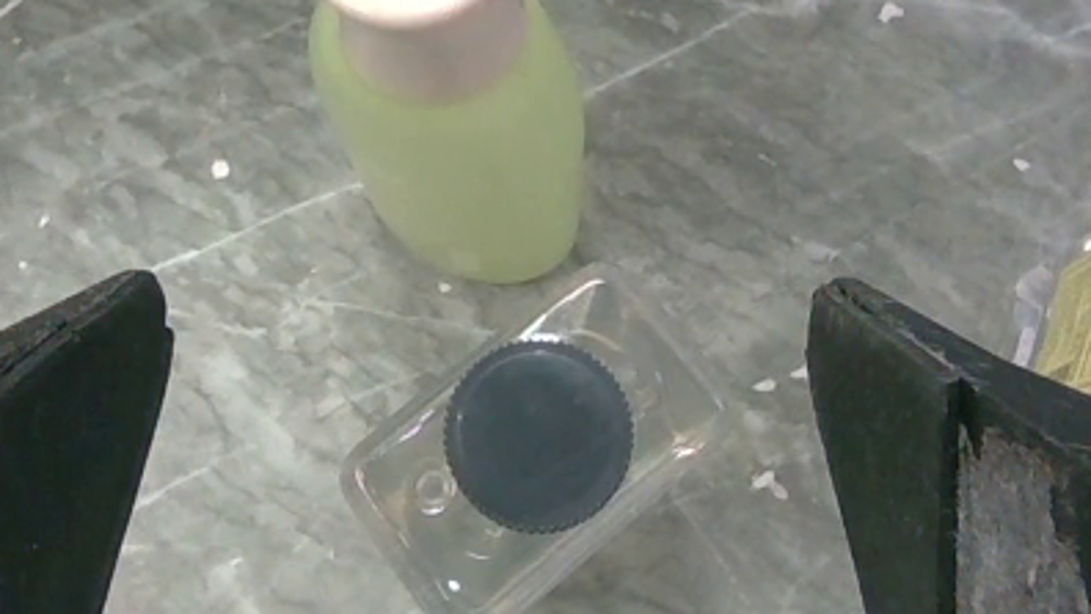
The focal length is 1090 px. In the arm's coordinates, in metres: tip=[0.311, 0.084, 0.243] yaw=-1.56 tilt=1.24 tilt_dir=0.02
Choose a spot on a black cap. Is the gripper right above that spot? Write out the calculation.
Black cap: pixel (541, 428)
Spot straight below the gripper: (521, 363)
Gap right in the image ~ 0.004 m
Gap up in the image ~ -0.012 m
Image right, in the arm's axes = (cos(yaw), sin(yaw)) = (cos(-1.56), sin(-1.56)) = (0.011, -1.000)
Image up, in the arm's axes = (-sin(yaw), cos(yaw)) = (1.000, 0.011)
Move = gap right * image right + gap up * image up = 0.004 * (0.011, -1.000) + (-0.012) * (1.000, 0.011) = (-0.012, -0.004) m
Goal = tip + move = (0.311, 0.084) + (-0.012, -0.004) = (0.299, 0.080) m
Length of the move = sqrt((-0.012)**2 + (-0.004)**2) = 0.013 m
Lined up (within 0.02 m)? 0.013 < 0.02, so yes
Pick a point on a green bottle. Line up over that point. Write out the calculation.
Green bottle: pixel (442, 70)
Spot straight below the gripper: (521, 363)
Gap right in the image ~ -0.020 m
Gap up in the image ~ 0.071 m
Image right, in the arm's axes = (cos(yaw), sin(yaw)) = (cos(-1.56), sin(-1.56)) = (0.011, -1.000)
Image up, in the arm's axes = (-sin(yaw), cos(yaw)) = (1.000, 0.011)
Move = gap right * image right + gap up * image up = -0.020 * (0.011, -1.000) + 0.071 * (1.000, 0.011) = (0.071, 0.021) m
Goal = tip + move = (0.311, 0.084) + (0.071, 0.021) = (0.382, 0.105) m
Length of the move = sqrt(0.071**2 + 0.021**2) = 0.074 m
Lined up before moving (within 0.02 m)? 0.074 >= 0.02, so no
